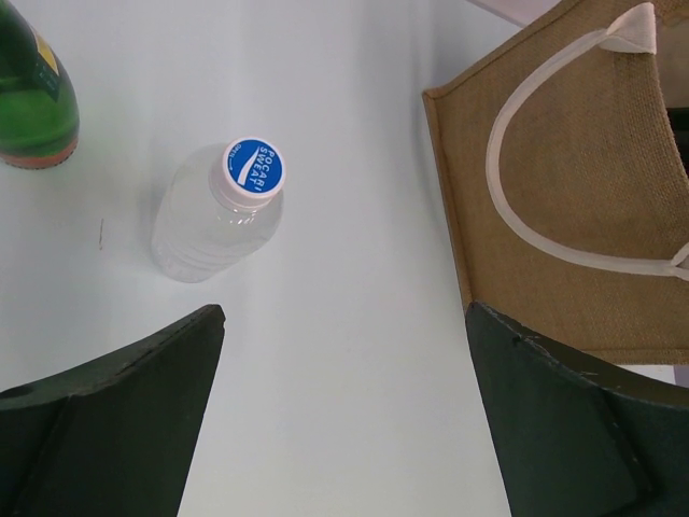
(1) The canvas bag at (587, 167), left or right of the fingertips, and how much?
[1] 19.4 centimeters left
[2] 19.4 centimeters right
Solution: 2
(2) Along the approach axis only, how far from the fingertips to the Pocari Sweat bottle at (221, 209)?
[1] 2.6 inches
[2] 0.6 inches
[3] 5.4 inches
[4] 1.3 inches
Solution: 1
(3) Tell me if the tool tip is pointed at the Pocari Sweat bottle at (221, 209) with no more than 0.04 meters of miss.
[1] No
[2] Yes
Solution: 1
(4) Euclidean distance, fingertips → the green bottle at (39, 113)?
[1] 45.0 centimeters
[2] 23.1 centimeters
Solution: 2
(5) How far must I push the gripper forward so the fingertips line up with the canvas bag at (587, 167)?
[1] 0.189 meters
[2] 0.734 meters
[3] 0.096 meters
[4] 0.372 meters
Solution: 1
